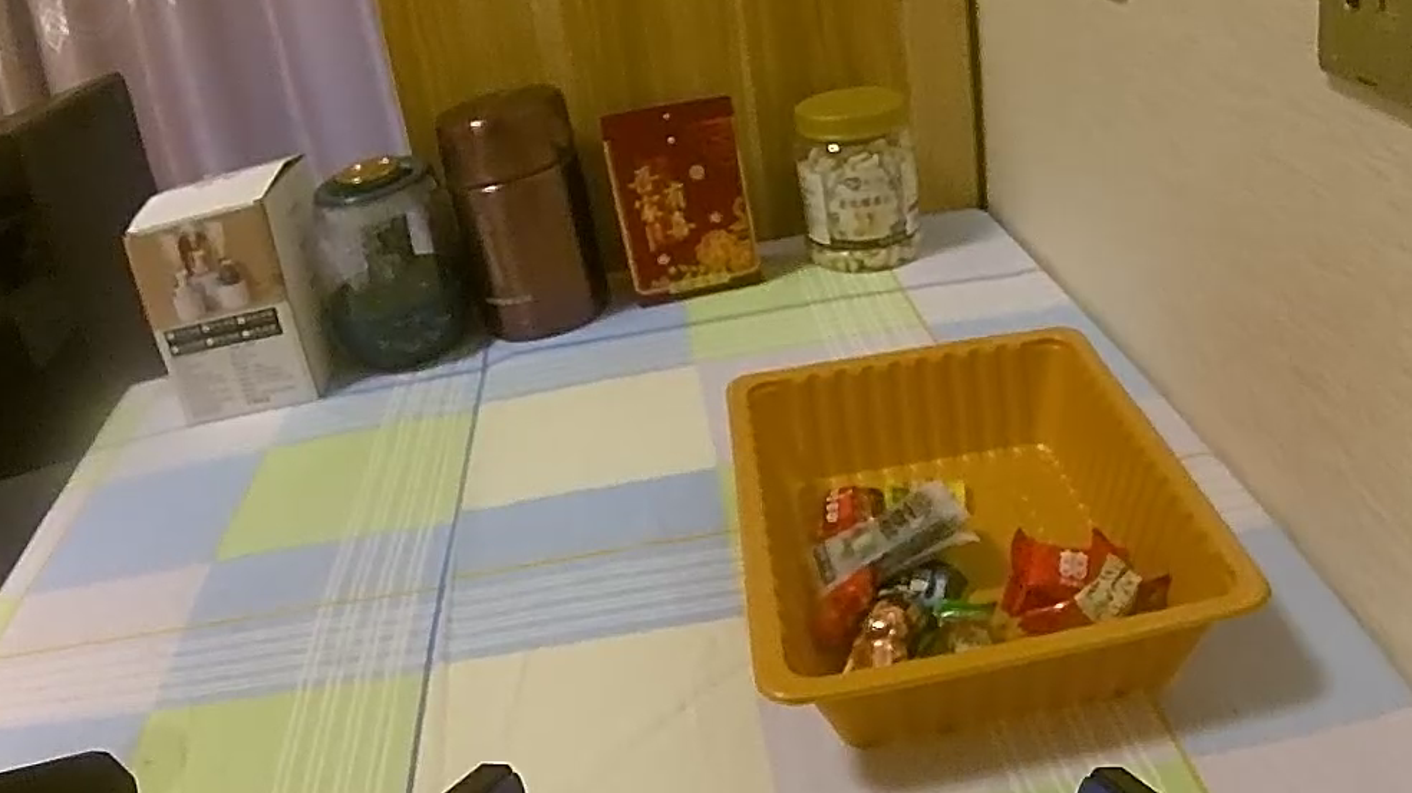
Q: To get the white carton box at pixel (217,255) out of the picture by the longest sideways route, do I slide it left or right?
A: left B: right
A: B
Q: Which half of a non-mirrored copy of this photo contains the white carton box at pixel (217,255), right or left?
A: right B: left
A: B
